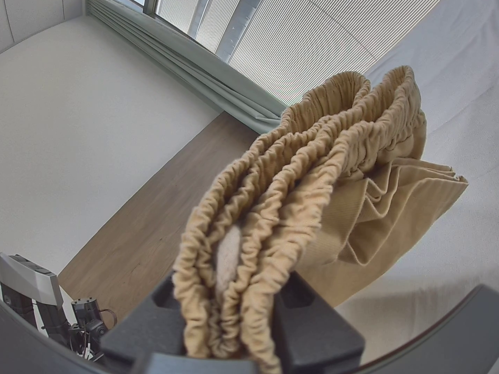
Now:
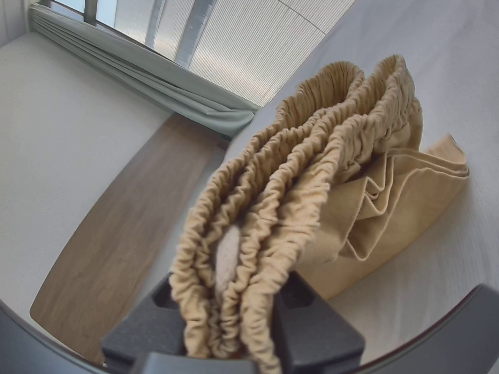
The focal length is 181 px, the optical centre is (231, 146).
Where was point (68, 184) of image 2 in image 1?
[119, 163]
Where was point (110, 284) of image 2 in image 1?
[147, 261]
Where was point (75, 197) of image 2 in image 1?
[125, 176]
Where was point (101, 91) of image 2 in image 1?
[155, 81]
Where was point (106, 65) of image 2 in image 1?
[162, 58]
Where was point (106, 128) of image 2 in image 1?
[159, 117]
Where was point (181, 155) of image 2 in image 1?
[226, 152]
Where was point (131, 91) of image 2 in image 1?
[183, 86]
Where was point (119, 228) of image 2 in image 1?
[164, 210]
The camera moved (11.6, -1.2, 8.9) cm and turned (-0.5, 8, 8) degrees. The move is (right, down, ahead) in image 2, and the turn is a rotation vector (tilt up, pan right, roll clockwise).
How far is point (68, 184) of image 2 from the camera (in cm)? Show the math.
In image 1: (119, 163)
Lens distortion: too large to triangulate
Estimated depth: about 73.7 cm
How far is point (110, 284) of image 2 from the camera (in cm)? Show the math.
In image 1: (147, 261)
Lens distortion: too large to triangulate
Estimated depth: about 56.7 cm
